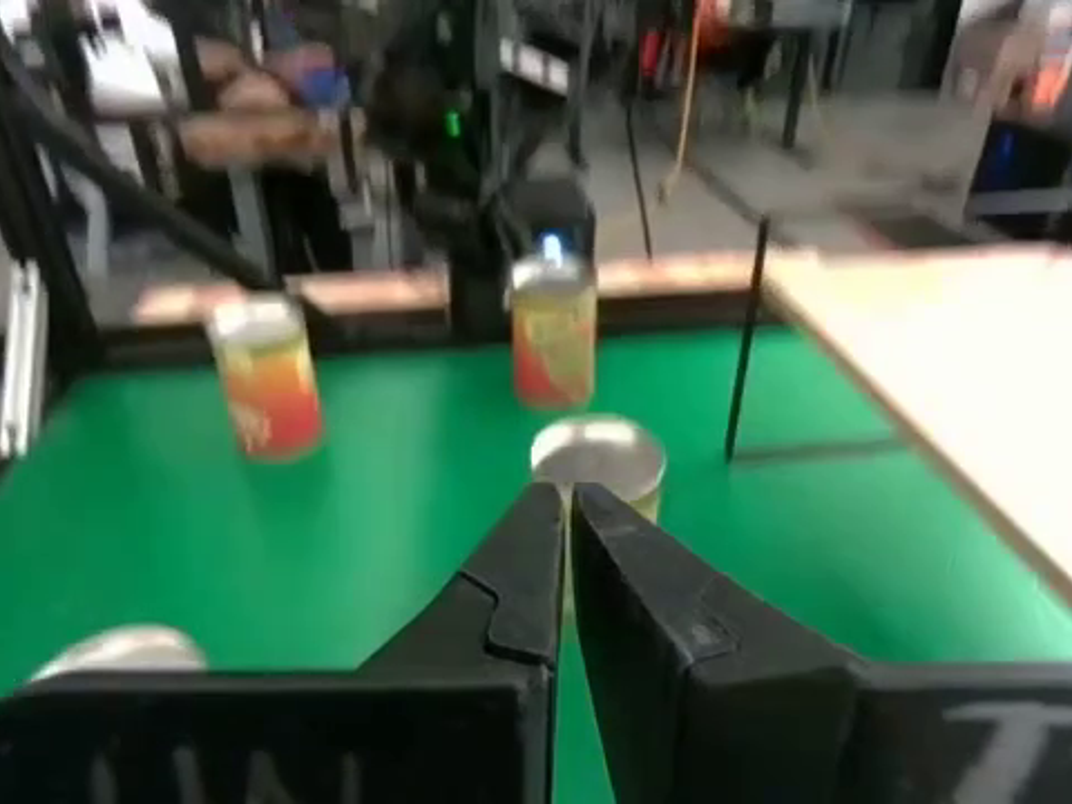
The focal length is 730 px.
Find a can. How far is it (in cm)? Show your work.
Position in the image: (253, 324)
Edge pixels: (248, 297), (288, 458)
Span in pixels = √((288 − 248)² + (458 − 297)²) = 166 px
True span ≈ 11.8 cm
Depth = focal length × true span ÷ span in pixels = 730 × 11.8 ÷ 166 = 51.9 cm
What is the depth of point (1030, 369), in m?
0.335
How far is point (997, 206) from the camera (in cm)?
320.4
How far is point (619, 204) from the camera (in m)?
3.540
